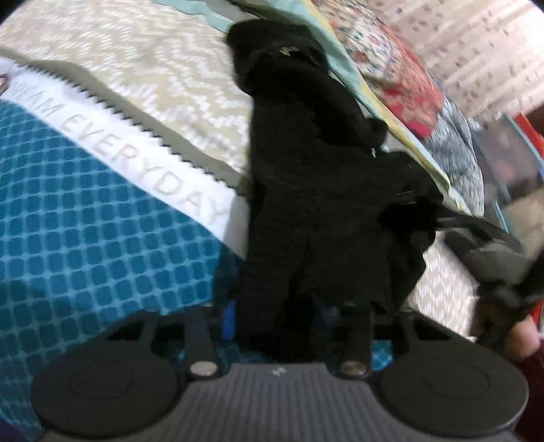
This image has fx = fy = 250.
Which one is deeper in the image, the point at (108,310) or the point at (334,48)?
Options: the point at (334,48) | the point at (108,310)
the point at (334,48)
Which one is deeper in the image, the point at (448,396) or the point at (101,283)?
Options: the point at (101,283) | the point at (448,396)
the point at (101,283)
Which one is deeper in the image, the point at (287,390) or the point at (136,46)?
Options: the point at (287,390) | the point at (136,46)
the point at (136,46)
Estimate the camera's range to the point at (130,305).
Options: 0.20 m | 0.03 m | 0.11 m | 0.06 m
0.11 m
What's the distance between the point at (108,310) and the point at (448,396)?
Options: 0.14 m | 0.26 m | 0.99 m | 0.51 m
0.14 m
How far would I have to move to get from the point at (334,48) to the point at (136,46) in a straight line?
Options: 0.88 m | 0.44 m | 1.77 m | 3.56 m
0.44 m
